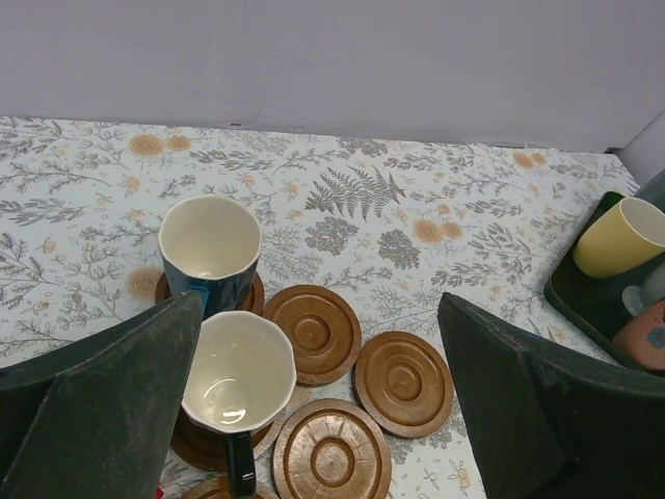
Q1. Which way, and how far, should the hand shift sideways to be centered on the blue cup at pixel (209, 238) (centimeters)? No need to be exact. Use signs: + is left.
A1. 10

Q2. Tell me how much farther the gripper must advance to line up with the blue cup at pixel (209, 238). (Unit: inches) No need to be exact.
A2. 6

